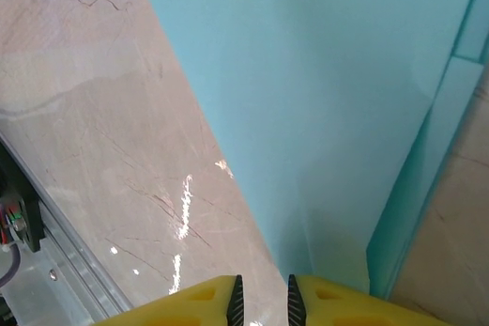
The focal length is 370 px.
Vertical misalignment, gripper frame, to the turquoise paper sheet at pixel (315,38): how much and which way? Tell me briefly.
6.1 cm up relative to the gripper axis.
